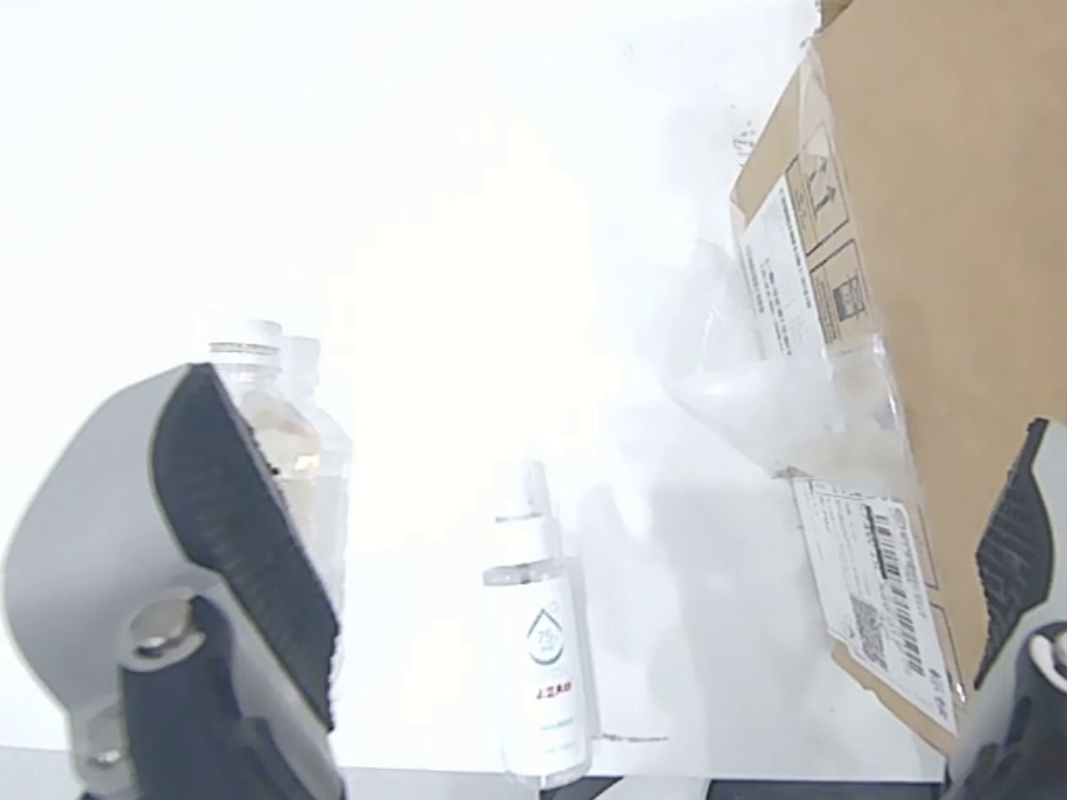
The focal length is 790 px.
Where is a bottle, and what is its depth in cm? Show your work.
Pixel: (534, 619)
Endpoints: (510, 464), (554, 785)
Apparent size = sqrt((554 - 510)^2 + (785 - 464)^2) = 324 px
True size ≈ 13.9 cm
Distance = focal length * true size / apparent size = 790 * 13.9 / 324 = 33.9 cm
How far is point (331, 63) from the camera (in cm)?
38.4
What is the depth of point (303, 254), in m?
0.378
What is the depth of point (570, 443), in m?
0.381
